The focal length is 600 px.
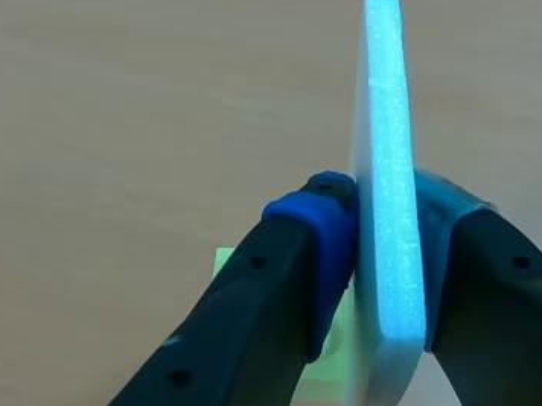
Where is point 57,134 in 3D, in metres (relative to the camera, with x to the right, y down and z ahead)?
(-0.081, -0.026, 0.235)

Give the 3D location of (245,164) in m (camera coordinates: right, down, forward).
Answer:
(-0.009, -0.014, 0.226)

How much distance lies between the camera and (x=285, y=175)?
8.79 inches

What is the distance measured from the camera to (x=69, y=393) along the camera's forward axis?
182mm

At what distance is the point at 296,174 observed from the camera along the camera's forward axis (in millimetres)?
223

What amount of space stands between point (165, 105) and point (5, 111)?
62 millimetres

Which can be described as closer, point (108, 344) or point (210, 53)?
point (108, 344)

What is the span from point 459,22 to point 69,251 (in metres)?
0.20

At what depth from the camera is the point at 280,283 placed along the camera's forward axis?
0.09 m

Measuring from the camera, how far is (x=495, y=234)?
9.4 cm

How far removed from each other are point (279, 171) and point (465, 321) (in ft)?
0.44

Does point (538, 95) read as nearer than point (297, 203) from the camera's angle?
No

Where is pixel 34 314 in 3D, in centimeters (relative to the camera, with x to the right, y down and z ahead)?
(-7.3, 3.4, 19.5)

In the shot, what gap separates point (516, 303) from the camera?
0.265 feet

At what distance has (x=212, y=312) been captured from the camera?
0.266ft

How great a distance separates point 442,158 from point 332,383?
0.320 feet

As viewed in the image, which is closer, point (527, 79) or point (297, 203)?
point (297, 203)

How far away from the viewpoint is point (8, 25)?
0.883ft

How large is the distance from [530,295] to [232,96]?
182 mm

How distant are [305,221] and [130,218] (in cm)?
12.3

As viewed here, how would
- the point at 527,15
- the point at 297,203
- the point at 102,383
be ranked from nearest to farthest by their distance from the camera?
the point at 297,203 → the point at 102,383 → the point at 527,15

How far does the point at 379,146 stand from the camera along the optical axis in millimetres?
99

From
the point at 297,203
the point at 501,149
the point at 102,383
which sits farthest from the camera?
the point at 501,149
